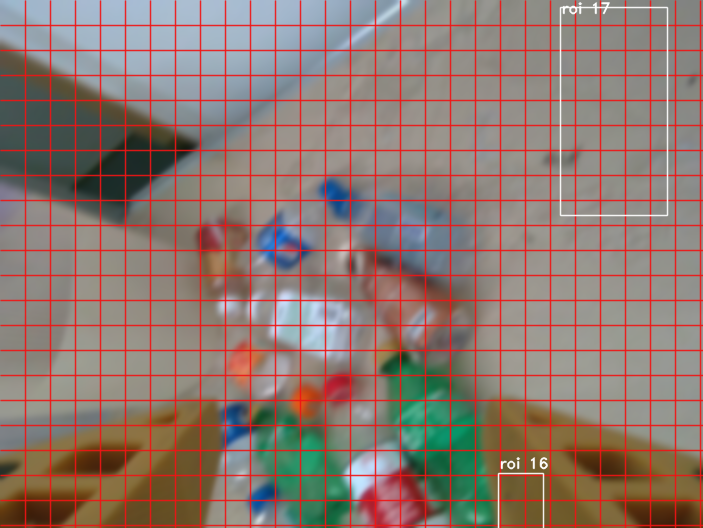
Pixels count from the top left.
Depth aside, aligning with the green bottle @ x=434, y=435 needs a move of 61 millimeters to the right and 187 millimeters down.
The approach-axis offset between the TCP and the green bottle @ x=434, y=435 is 160 millimeters.
